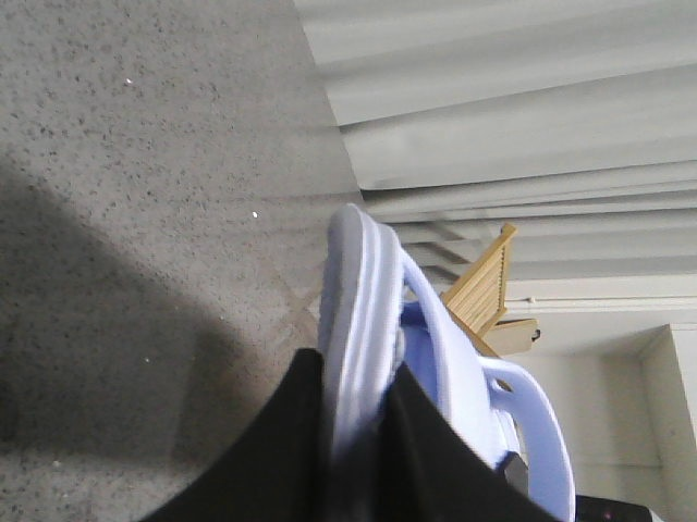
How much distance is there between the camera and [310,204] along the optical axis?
640mm

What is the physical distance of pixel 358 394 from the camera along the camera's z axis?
0.320 ft

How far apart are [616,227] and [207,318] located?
3.006 feet

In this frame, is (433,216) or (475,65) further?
(433,216)

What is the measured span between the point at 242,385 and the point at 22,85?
0.273 m

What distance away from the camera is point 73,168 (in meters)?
0.257

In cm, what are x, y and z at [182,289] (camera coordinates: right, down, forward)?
(-10.6, 3.2, 34.3)

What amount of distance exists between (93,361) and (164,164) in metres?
0.128

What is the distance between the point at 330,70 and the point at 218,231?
41.2cm

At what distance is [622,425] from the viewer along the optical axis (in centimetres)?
167.3

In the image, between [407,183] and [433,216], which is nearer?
[407,183]

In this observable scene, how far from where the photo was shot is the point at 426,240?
3.806ft

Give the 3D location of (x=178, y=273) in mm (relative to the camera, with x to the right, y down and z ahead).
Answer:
(-108, 22, 340)

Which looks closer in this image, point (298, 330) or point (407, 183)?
point (298, 330)

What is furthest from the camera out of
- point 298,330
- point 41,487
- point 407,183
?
point 407,183

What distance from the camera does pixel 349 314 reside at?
0.110m

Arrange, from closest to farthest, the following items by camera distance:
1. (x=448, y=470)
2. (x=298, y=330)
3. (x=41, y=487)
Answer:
(x=448, y=470) < (x=41, y=487) < (x=298, y=330)

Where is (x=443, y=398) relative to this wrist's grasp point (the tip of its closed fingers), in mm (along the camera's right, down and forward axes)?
(26, 10, 29)

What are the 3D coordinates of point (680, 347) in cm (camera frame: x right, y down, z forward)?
(88.1, 28.9, 144.3)

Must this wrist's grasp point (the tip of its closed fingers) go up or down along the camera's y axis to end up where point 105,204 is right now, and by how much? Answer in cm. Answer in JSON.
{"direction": "up", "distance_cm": 5.1}

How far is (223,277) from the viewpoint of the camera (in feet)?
1.321

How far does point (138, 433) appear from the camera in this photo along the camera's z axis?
0.960ft

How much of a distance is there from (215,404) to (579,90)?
0.648 metres

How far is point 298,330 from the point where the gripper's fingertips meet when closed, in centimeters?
46.8

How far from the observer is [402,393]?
0.307 feet

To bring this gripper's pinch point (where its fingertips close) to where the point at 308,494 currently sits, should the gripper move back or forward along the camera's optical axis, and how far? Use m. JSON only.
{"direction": "back", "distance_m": 0.033}

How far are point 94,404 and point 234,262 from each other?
17.5 cm
